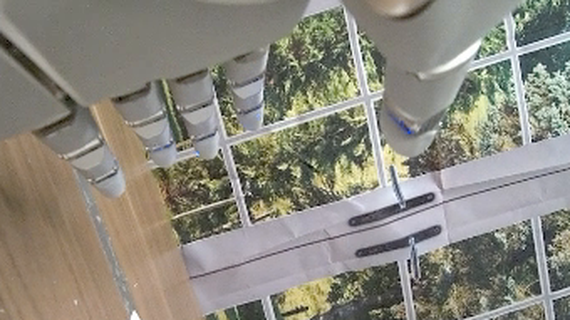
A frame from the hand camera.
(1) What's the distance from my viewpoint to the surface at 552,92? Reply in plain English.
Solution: 21 in.
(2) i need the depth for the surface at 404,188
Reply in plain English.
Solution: Somewhere near 21 in.
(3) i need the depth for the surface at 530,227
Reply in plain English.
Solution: Somewhere near 23 in.
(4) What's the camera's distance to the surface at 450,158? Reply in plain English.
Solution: 21 in.
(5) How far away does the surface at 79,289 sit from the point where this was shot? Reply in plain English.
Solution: Estimated at 7 in.
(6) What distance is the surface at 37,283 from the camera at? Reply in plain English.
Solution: I'd estimate 6 in.
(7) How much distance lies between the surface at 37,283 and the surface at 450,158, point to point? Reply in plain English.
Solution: About 20 in apart.
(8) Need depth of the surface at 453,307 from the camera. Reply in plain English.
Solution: Estimated at 23 in.
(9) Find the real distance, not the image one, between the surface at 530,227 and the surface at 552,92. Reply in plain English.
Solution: Roughly 7 in.
